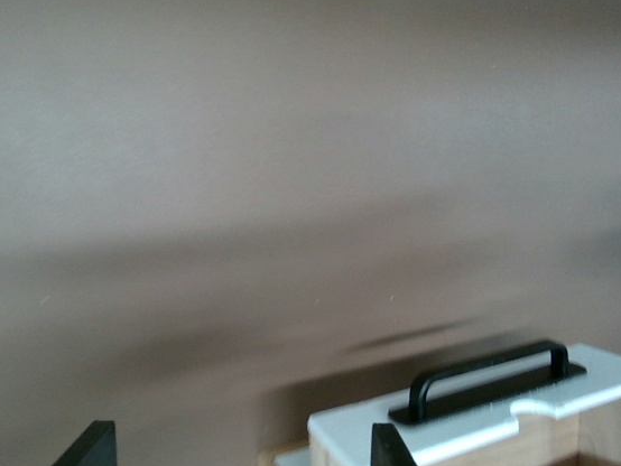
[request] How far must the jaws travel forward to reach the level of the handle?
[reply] ~17 centimetres.
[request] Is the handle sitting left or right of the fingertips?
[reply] Right.
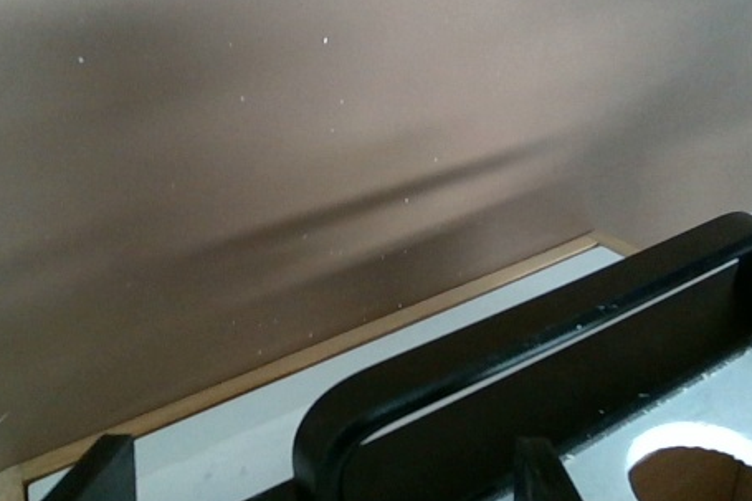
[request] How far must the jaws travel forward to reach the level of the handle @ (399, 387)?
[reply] ~1 centimetre.
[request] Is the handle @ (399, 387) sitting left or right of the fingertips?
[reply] Right.
